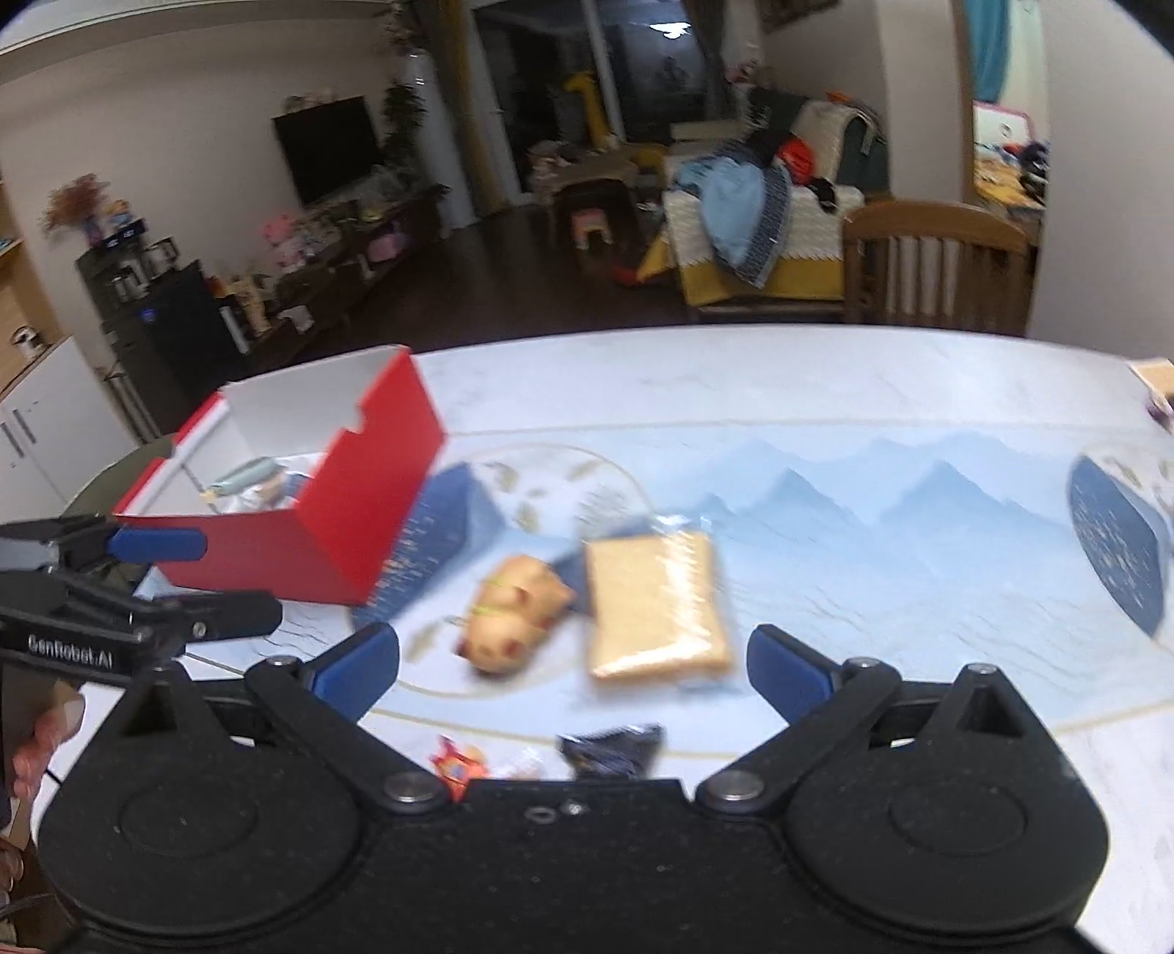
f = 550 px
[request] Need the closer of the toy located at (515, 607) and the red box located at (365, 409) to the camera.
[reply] It looks like the toy is nearer.
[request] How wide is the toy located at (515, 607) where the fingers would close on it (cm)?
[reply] Best guess: 4.9 cm.
